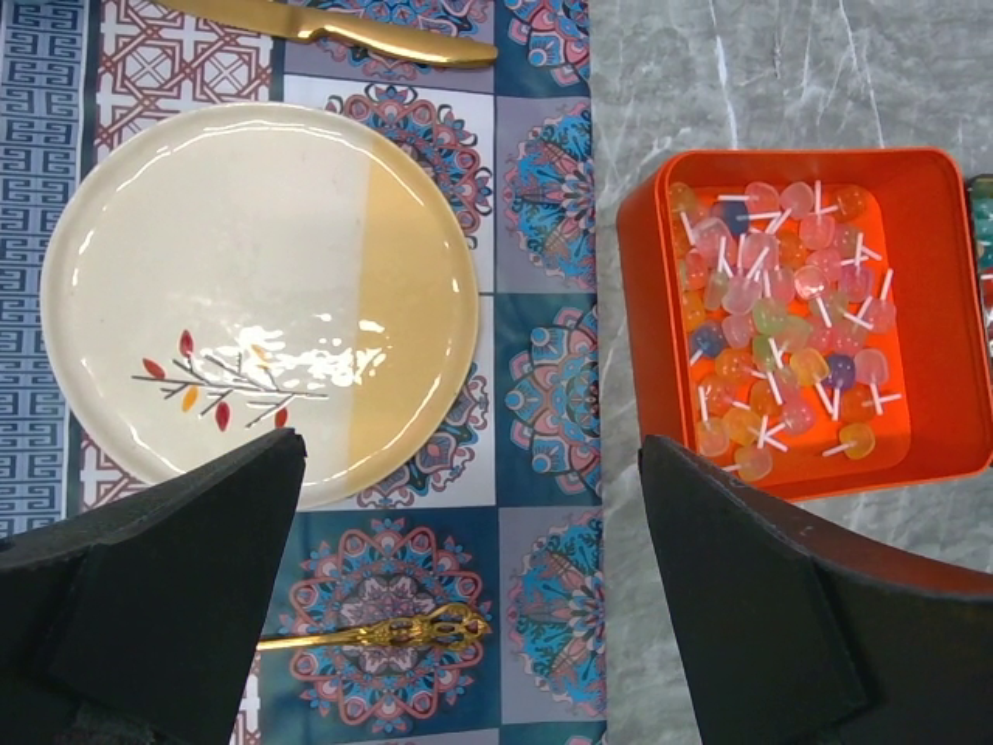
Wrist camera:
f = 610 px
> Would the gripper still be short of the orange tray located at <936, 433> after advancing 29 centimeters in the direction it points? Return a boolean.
False
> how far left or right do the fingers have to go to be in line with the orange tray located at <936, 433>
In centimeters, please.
27 centimeters right.
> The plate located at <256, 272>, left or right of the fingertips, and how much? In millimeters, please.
117 millimeters left.
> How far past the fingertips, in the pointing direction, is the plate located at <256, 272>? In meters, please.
0.15 meters.
